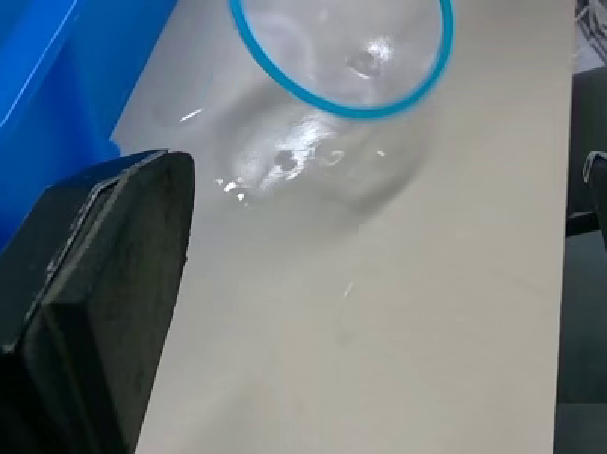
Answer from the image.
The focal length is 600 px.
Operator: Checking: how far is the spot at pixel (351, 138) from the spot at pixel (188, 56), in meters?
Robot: 0.077 meters
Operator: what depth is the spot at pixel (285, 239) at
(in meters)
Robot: 0.219 meters
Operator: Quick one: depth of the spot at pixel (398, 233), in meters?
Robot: 0.226 meters
